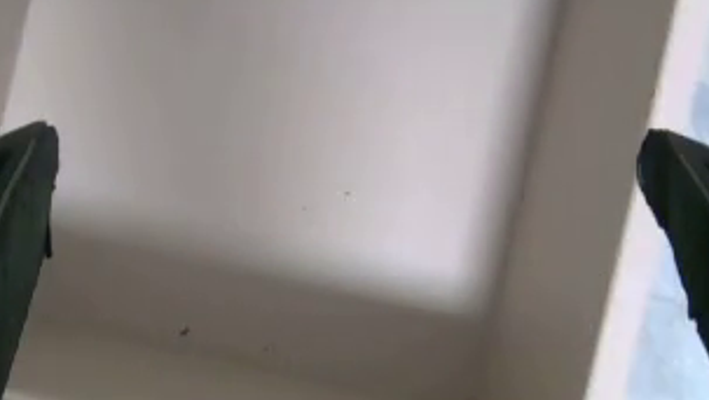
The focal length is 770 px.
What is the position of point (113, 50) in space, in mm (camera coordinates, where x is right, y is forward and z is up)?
(-150, 458, 92)

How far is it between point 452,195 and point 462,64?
85mm

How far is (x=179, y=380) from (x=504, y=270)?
21.6cm

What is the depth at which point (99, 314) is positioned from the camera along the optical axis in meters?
0.470

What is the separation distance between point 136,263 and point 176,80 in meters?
0.117

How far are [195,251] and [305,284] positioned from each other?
0.073m

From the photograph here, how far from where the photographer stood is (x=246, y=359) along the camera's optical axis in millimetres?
488

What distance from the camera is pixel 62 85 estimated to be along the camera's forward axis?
452 millimetres

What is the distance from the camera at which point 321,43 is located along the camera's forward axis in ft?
1.580

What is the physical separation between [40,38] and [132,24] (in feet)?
0.181

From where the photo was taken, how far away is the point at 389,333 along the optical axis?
1.639ft

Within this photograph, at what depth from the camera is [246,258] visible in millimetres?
484

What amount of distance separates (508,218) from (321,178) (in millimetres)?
121

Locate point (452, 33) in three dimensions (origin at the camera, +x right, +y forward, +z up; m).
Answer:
(0.061, 0.491, 0.106)

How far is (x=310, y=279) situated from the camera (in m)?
0.490

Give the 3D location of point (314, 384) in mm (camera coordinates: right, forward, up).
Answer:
(-26, 478, -115)

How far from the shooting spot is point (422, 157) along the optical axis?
49.8 centimetres

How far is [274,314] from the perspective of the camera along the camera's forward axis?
0.490 metres
